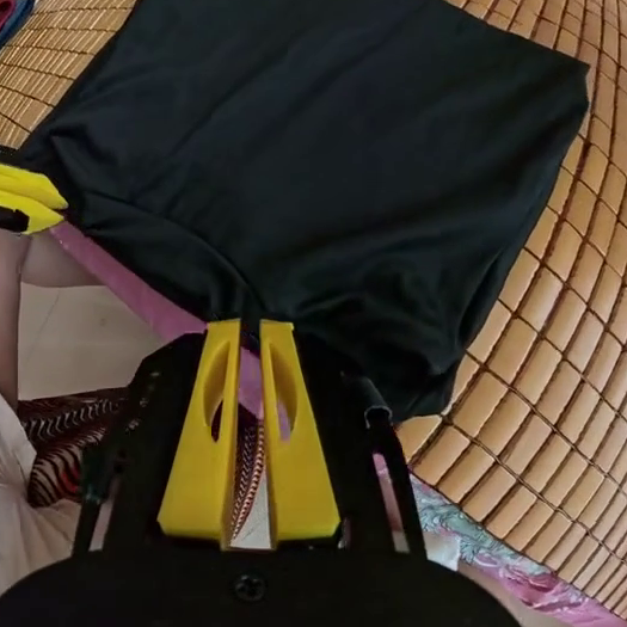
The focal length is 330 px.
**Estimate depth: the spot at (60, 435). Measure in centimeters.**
Around 28.1 centimeters

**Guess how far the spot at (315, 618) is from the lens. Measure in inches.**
Around 1.5 inches

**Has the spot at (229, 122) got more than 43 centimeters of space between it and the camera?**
No

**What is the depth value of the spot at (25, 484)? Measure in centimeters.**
Around 21.3 centimeters

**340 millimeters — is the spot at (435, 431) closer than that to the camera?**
Yes

